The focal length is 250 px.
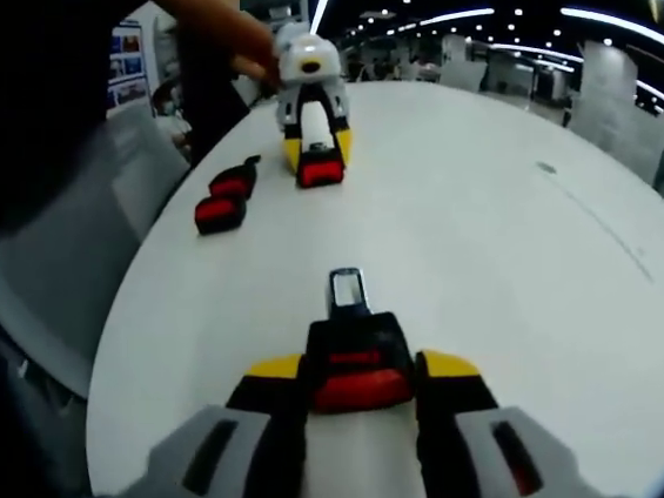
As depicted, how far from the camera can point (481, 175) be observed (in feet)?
0.869

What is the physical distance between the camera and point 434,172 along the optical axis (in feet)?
0.911

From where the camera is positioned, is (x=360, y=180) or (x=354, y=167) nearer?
(x=360, y=180)

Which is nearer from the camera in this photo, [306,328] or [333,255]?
[306,328]

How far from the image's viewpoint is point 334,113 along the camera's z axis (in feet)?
0.926

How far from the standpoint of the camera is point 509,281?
0.146 metres

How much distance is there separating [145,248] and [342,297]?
249 mm

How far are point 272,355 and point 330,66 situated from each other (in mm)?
302

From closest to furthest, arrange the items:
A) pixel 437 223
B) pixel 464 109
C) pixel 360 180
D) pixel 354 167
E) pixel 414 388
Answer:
pixel 414 388, pixel 437 223, pixel 360 180, pixel 354 167, pixel 464 109

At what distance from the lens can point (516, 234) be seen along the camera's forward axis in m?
0.179

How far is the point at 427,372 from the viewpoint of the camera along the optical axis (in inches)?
3.30

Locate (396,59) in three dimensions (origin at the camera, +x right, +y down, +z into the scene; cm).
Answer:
(134.0, -425.1, 420.2)

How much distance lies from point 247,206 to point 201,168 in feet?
0.774

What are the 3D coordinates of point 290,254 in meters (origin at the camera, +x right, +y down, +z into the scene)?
(-0.033, 0.004, 0.196)

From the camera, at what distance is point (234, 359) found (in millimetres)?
132

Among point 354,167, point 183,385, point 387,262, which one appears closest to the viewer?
point 183,385

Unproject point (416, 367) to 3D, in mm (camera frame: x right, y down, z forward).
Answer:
(37, 54, 99)

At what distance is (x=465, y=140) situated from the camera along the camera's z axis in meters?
0.369

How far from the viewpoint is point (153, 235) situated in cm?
25.4

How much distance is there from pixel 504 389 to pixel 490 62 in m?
6.369

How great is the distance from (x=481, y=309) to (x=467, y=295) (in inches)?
0.56

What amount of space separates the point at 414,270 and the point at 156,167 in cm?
42.6

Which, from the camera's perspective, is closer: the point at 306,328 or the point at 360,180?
the point at 306,328
